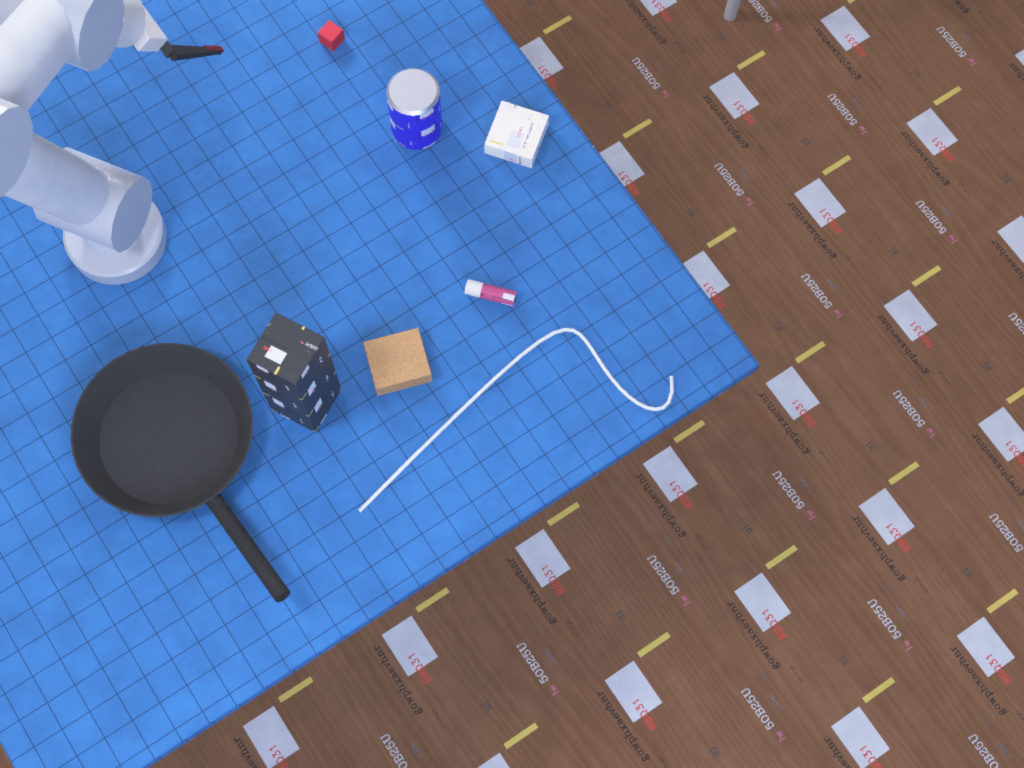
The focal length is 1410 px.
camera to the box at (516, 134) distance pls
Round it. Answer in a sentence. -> The depth of the box at (516, 134) is 7 ft.
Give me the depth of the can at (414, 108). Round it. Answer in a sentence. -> Along the camera's viewing axis, the can at (414, 108) is 6 ft out.
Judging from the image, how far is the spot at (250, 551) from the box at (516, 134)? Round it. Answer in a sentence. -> The straight-line distance between the spot at (250, 551) and the box at (516, 134) is 2 ft.
